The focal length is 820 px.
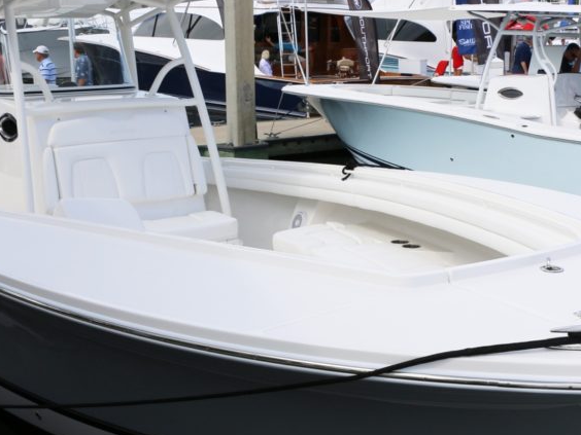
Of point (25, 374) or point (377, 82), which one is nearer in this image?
point (25, 374)

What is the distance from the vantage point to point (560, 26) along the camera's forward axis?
26.5 ft

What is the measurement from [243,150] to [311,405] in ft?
22.8

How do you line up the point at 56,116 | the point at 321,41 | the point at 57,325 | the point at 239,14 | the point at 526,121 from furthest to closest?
the point at 321,41
the point at 239,14
the point at 526,121
the point at 56,116
the point at 57,325

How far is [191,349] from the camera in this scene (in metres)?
2.59

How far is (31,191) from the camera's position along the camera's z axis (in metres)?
4.04

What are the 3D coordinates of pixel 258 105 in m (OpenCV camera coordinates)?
(-0.55, -1.89, 13.93)

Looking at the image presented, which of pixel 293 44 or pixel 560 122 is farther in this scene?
pixel 293 44

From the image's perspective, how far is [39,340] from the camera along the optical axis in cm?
310

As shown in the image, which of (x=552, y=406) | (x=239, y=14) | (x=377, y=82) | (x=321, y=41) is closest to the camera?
(x=552, y=406)

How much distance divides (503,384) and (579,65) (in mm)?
6980

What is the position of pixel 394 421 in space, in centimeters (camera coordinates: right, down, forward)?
(32, 62, 248)

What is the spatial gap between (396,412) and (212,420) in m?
0.68

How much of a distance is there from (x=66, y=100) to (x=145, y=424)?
2305 millimetres

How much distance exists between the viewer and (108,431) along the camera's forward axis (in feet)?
10.4

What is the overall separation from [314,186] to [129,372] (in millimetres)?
1986

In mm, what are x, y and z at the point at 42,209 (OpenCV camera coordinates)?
(-1231, -40, 4075)

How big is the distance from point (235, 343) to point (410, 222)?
1.97 m

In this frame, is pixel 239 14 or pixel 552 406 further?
pixel 239 14

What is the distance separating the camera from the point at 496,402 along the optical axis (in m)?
2.33

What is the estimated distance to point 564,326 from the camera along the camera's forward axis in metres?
2.48

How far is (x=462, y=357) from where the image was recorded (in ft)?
7.58

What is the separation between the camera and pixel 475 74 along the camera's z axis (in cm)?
1434
